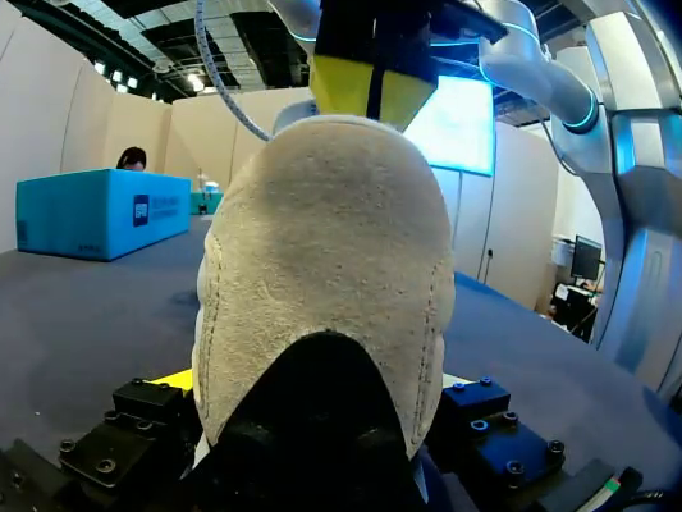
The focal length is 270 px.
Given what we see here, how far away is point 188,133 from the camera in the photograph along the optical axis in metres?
2.204

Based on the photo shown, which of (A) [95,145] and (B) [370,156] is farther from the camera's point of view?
(A) [95,145]

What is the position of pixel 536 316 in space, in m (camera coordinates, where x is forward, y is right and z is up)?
(0.312, 0.289, -0.084)

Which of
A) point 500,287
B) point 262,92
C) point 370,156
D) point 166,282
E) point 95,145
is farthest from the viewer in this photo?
point 500,287

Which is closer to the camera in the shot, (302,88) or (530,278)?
(302,88)

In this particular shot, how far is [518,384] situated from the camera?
15.8 cm

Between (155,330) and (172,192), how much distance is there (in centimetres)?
45.5

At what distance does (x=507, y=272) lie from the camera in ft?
7.348

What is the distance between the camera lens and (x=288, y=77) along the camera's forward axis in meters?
4.063

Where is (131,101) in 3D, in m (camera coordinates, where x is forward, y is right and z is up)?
(1.658, -1.916, 1.501)

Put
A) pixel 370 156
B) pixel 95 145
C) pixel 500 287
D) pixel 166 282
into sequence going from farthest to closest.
pixel 500 287, pixel 95 145, pixel 166 282, pixel 370 156

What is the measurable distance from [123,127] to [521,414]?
2.898 metres

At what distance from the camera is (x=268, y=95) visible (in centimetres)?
208.9

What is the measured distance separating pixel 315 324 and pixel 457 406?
4.9 cm

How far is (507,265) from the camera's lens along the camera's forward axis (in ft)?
7.315

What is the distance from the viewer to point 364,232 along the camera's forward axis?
0.056 metres

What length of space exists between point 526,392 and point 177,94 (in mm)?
5919

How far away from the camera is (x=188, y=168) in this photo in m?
2.273

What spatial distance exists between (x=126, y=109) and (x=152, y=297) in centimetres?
266.9

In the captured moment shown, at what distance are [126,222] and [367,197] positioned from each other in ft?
1.467

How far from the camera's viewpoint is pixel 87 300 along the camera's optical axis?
17.5 centimetres

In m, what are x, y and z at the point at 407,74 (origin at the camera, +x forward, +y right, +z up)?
(0.076, 0.024, 0.062)

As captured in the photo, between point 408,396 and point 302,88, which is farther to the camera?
point 302,88
